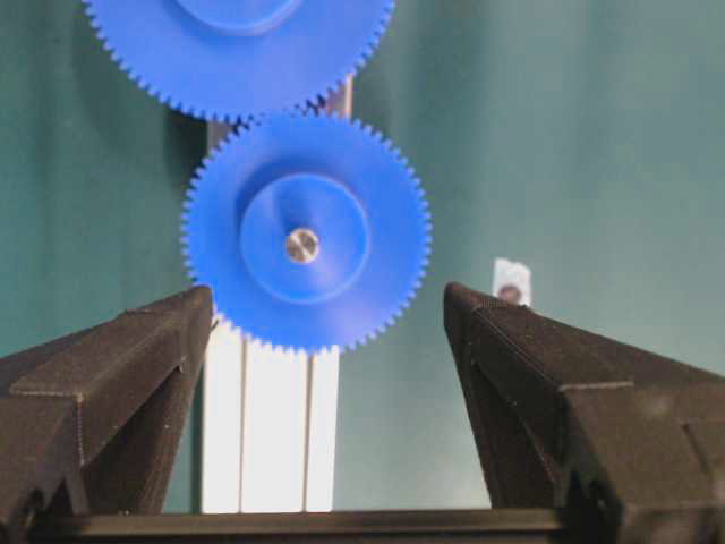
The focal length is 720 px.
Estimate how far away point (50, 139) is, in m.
0.343
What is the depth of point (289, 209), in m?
0.286
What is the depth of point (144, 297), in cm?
35.7
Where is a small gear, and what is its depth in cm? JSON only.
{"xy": [306, 231], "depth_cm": 27.0}
